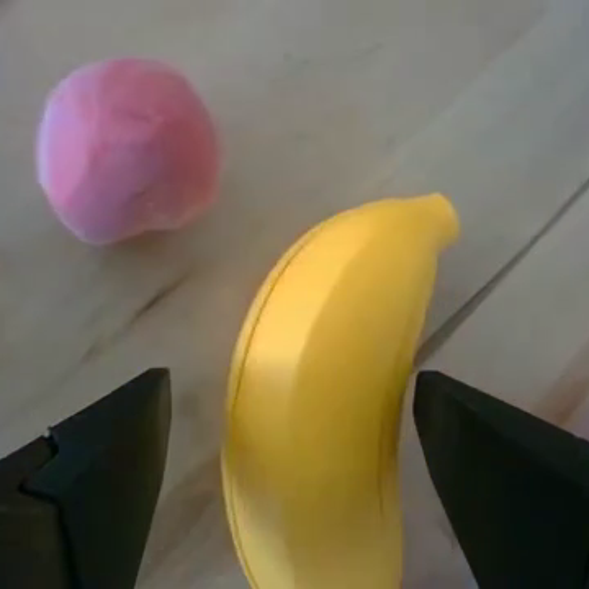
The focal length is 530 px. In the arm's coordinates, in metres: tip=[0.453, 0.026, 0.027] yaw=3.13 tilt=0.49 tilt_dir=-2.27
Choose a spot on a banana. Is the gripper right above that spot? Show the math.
Banana: pixel (334, 321)
Going straight down, the gripper lands at: (295, 392)
Error right in the image ≈ 0.002 m
Error up in the image ≈ 0.015 m
Image right, in the arm's axes = (cos(yaw), sin(yaw)) = (cos(3.13), sin(3.13)) = (-1.000, 0.012)
Image up, in the arm's axes = (-sin(yaw), cos(yaw)) = (-0.012, -1.000)
Move = error right × image right + error up × image up = 0.002 × (-1.000, 0.012) + 0.015 × (-0.012, -1.000) = (-0.002, -0.015) m
Target = tip + move = (0.453, 0.026) + (-0.002, -0.015) = (0.451, 0.011) m
Distance to move = √((-0.002)² + (-0.015)²) = 0.015 m
Lined up (within 0.02 m)? 0.015 < 0.02, so yes
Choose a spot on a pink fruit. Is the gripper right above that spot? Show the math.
Pink fruit: pixel (128, 138)
Going straight down, the gripper lands at: (295, 392)
Error right in the image ≈ -0.035 m
Error up in the image ≈ 0.046 m
Image right, in the arm's axes = (cos(yaw), sin(yaw)) = (cos(3.13), sin(3.13)) = (-1.000, 0.012)
Image up, in the arm's axes = (-sin(yaw), cos(yaw)) = (-0.012, -1.000)
Move = error right × image right + error up × image up = -0.035 × (-1.000, 0.012) + 0.046 × (-0.012, -1.000) = (0.034, -0.046) m
Target = tip + move = (0.453, 0.026) + (0.034, -0.046) = (0.487, -0.020) m
Distance to move = √(0.034² + (-0.046)²) = 0.057 m
Lined up (within 0.02 m)? 0.057 ≥ 0.02, so no
